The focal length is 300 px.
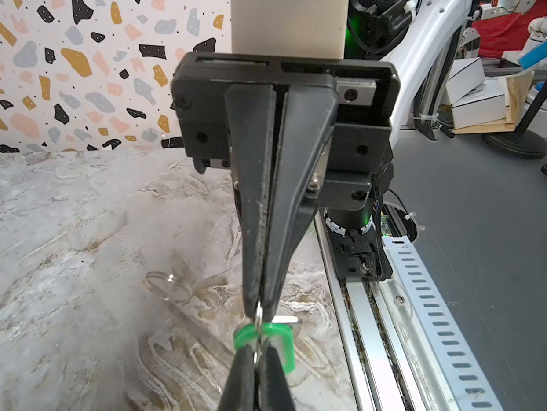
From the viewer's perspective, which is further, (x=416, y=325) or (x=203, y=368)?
(x=416, y=325)

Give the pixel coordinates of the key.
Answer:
(280, 343)

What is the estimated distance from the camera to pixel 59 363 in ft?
1.001

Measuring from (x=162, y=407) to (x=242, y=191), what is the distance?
0.267 m

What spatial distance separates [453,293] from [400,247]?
0.081 m

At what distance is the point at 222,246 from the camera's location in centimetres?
42.8

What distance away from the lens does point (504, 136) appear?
0.648 m

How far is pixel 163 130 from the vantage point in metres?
0.691

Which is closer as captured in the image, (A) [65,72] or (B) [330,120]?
(B) [330,120]

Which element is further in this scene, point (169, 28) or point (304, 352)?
point (169, 28)

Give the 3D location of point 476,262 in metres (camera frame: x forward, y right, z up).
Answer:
(0.415, 0.275, -0.072)

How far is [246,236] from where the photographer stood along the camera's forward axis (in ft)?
0.331

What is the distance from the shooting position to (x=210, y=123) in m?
0.139

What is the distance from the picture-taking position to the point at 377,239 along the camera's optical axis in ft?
1.350

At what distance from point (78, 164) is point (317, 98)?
24.62 inches

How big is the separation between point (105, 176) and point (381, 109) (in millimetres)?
559

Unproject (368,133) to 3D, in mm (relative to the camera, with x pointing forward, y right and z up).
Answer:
(144, 46, 32)

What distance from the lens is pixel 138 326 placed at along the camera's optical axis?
13.24 inches
